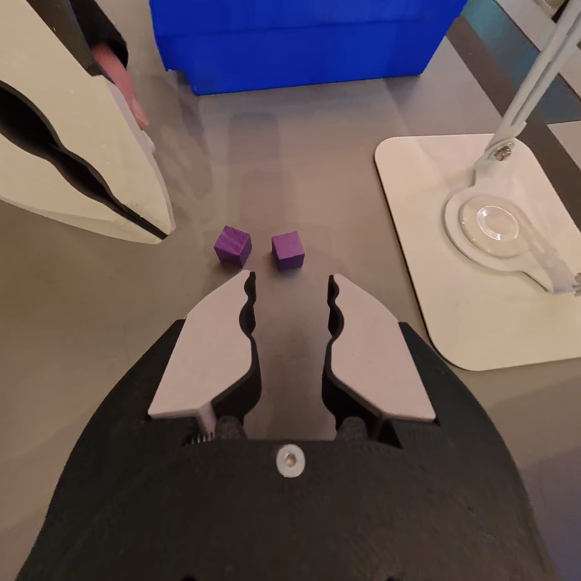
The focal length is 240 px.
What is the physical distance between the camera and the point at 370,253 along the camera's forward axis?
20.5cm

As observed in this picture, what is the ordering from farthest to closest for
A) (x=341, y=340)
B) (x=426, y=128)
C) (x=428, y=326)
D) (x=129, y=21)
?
(x=129, y=21) → (x=426, y=128) → (x=428, y=326) → (x=341, y=340)

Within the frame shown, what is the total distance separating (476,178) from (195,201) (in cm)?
25.9

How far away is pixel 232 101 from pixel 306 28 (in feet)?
0.301

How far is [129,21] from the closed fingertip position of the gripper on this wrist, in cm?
39.2

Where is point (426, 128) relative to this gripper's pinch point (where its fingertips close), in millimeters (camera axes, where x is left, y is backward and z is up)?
(-145, -115, 166)

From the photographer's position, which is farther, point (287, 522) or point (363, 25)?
point (363, 25)

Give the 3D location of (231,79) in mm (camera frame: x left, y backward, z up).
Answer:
(60, -247, 213)

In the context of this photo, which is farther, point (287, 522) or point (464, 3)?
point (464, 3)

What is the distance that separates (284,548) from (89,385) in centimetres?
17.6

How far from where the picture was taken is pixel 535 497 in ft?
0.499

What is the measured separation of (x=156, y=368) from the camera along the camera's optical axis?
0.074 m

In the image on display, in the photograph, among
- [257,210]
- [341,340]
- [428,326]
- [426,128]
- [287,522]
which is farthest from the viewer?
[426,128]

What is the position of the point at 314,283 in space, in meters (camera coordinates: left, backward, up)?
(-0.019, -0.192, 0.006)

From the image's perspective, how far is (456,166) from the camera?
0.239 m

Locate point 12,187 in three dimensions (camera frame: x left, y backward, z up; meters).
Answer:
(0.102, -0.089, 0.038)

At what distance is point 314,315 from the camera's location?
0.183m

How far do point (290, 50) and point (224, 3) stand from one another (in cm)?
6.8

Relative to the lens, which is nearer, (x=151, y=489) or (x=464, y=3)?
(x=151, y=489)

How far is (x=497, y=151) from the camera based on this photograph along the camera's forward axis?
0.722ft

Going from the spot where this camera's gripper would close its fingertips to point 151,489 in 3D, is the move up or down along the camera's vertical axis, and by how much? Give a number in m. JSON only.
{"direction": "down", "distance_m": 0.045}

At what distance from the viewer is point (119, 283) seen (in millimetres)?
182

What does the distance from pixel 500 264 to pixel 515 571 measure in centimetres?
22.0

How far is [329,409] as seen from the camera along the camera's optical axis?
0.254ft

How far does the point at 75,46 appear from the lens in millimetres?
78

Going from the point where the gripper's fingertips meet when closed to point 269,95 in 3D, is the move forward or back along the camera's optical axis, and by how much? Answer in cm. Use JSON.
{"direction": "forward", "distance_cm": 11.7}

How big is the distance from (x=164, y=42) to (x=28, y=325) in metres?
0.248
